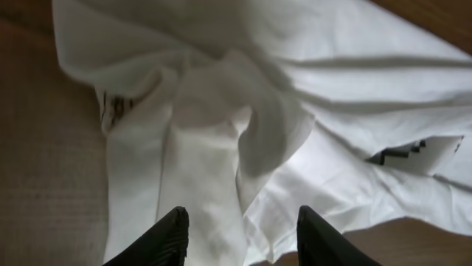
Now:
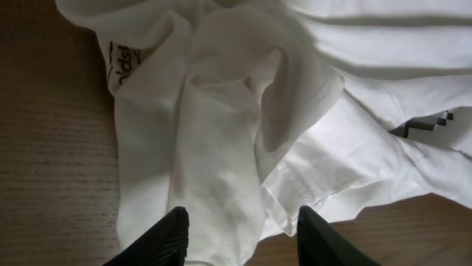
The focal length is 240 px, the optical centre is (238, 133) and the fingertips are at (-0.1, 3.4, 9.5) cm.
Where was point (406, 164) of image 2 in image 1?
[381, 190]
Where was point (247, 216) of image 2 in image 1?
[229, 245]
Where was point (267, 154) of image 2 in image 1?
[250, 184]
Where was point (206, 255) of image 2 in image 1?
out of view
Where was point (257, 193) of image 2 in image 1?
[238, 223]
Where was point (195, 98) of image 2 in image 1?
[180, 139]
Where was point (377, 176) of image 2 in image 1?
[354, 202]
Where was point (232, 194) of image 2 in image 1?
[215, 225]
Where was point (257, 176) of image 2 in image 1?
[238, 207]
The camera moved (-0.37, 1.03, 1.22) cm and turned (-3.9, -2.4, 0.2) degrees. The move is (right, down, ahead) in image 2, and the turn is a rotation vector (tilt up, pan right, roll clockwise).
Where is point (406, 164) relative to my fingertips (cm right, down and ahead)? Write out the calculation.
In image 1: (381, 190)
Lens distortion: small, but there's too little parallax to triangulate reliably
Depth: about 19.7 cm
Right of the camera: about 14.0 cm
Down from the camera: about 2.6 cm
From the fingertips = (right, down, depth) - fingertips = (14.0, 2.6, 19.7) - (-0.1, 3.4, 9.5) = (14.1, -0.8, 10.2) cm
Between the fingers? no
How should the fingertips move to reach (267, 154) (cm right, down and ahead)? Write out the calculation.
In image 1: (250, 184)
Lens distortion: small
With the camera's turn undone = (250, 184) rotated by (3.9, 2.4, -0.2) degrees = (260, 167)
Parallax in y = 167 - 154 = 13 px
Pixels from centre = 167 - 133 = 34 px
Depth = (focal length * move down - pixels from centre * move ahead) / parallax = (240 * 1.03 - 34 * 1.22) / 13 = (247.2 - 41.48) / 13 = 205.72 / 13 = 15.8 cm
Right of the camera = (x - centre x) * depth / focal length = (267 - 238) * 15.8 / 240 = 1.9 cm
Down from the camera = (y - centre y) * depth / focal length = (154 - 133) * 15.8 / 240 = 1.4 cm
From the fingertips = (right, down, depth) - fingertips = (1.9, 1.4, 15.8) - (-0.1, 3.4, 9.5) = (2.0, -2.0, 6.3) cm
Between the fingers? no
